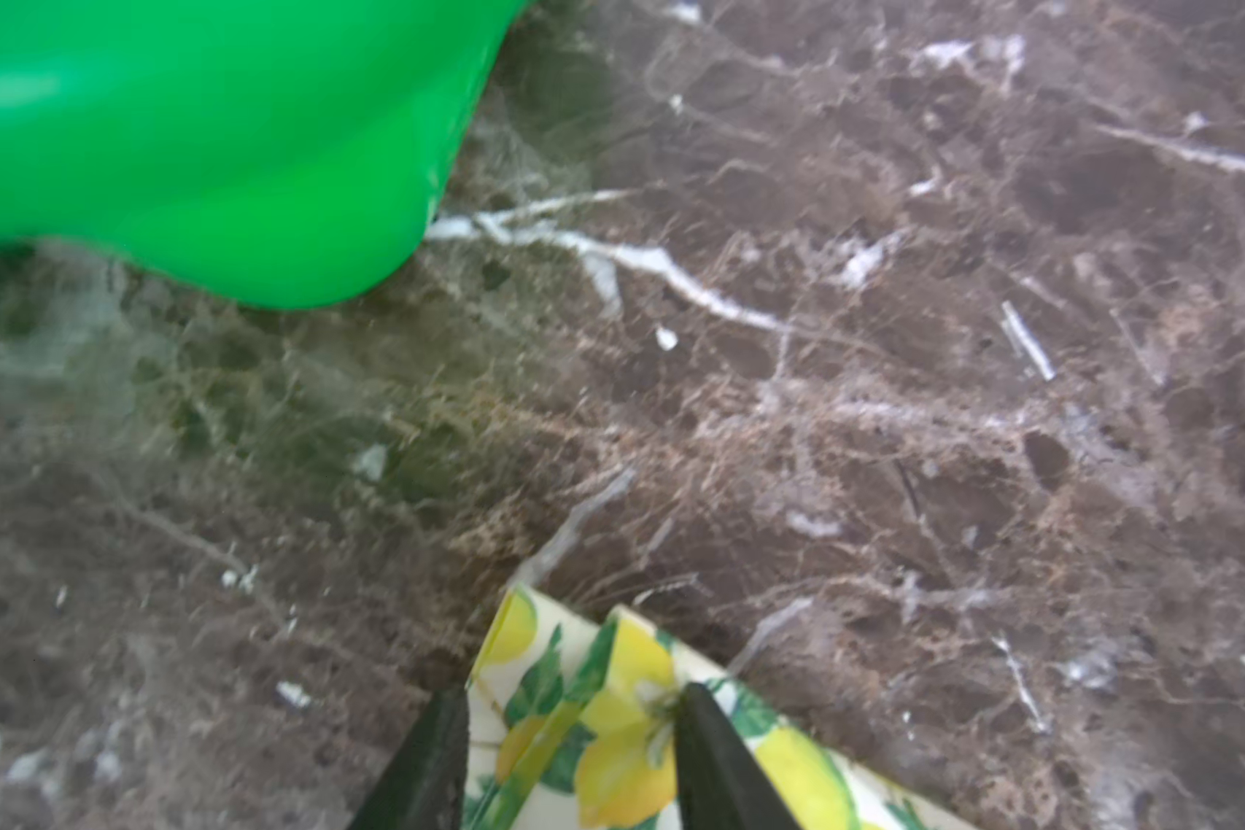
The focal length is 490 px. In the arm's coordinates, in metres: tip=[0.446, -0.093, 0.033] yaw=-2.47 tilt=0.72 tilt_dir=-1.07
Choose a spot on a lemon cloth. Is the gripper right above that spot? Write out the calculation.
Lemon cloth: at (572, 685)
Spot straight below the gripper: (565, 721)
Offset right in the picture ≈ 0.001 m
Offset up in the picture ≈ 0.007 m
Picture right, in the arm's axes = (cos(yaw), sin(yaw)) = (cos(-2.47), sin(-2.47)) = (-0.783, -0.622)
Picture up, in the arm's axes = (-sin(yaw), cos(yaw)) = (0.622, -0.783)
Move = offset right × picture right + offset up × picture up = 0.001 × (-0.783, -0.622) + 0.007 × (0.622, -0.783) = (0.004, -0.006) m
New position = tip + move = (0.446, -0.093) + (0.004, -0.006) = (0.450, -0.099) m
Length of the move = √(0.004² + (-0.006)²) = 0.007 m
Lined up (within 0.02 m)? 0.007 < 0.02, so yes
